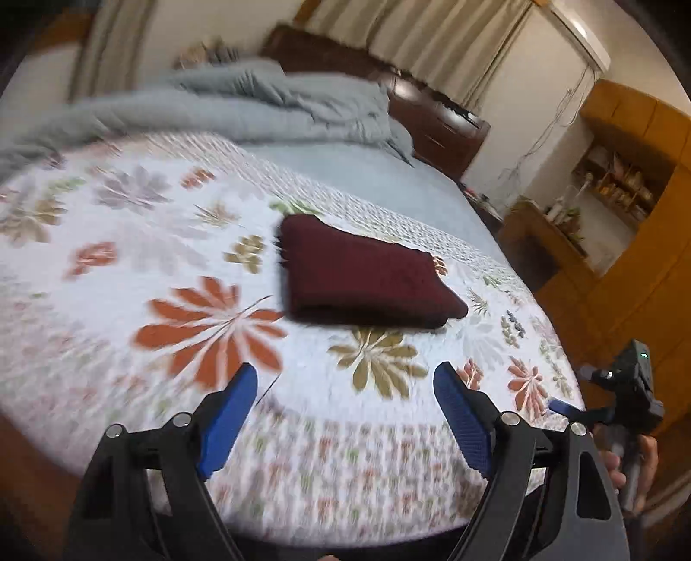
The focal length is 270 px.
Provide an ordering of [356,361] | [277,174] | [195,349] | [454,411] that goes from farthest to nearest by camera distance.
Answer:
1. [277,174]
2. [356,361]
3. [195,349]
4. [454,411]

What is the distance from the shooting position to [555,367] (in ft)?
1.830

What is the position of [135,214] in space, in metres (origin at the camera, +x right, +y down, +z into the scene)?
(-0.311, -0.116, 0.288)

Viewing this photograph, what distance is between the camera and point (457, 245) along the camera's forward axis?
2.608ft

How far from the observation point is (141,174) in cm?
35.2

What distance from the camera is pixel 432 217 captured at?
0.914m

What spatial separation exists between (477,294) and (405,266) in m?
0.289

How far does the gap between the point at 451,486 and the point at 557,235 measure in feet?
7.382

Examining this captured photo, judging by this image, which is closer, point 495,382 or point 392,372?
point 392,372

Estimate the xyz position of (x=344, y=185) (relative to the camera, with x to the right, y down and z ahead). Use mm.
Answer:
(-5, -332, 775)

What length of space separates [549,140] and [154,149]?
2.882 meters

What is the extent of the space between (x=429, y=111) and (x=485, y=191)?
930mm

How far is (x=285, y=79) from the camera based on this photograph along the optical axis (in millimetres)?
869

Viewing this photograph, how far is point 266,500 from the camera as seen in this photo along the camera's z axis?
0.538 ft

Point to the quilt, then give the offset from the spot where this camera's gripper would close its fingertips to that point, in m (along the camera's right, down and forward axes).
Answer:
(129,241), offset (-0.281, -0.101, 0.123)

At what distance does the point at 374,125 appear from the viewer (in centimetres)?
119.3

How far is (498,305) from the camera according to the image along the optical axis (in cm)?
62.2

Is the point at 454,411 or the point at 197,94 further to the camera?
the point at 197,94
